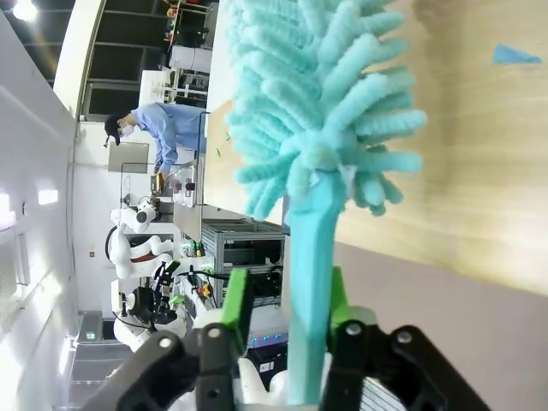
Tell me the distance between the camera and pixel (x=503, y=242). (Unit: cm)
13 centimetres or so.

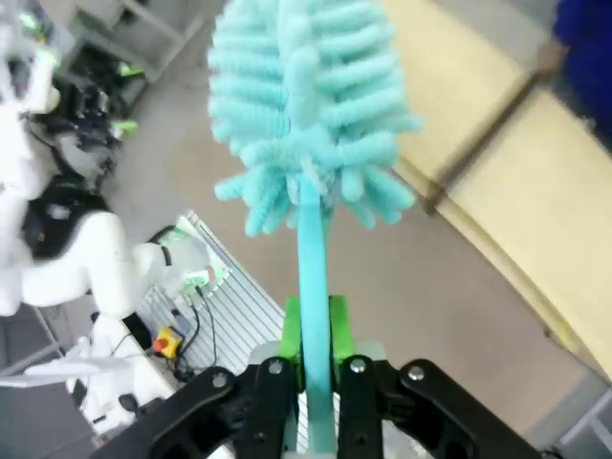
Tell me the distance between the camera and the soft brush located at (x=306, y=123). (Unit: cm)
11 centimetres or so.

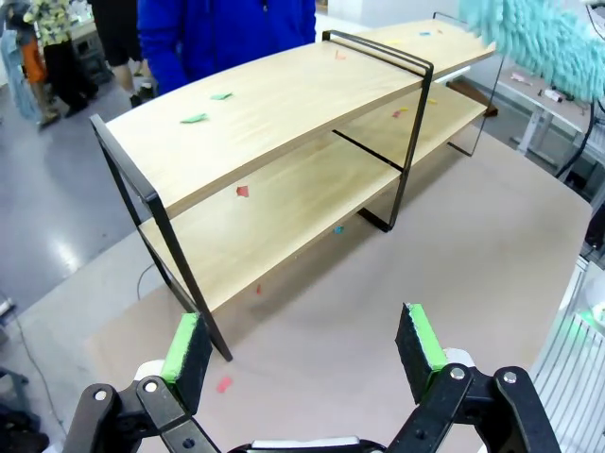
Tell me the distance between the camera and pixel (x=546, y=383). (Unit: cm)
59 centimetres or so.

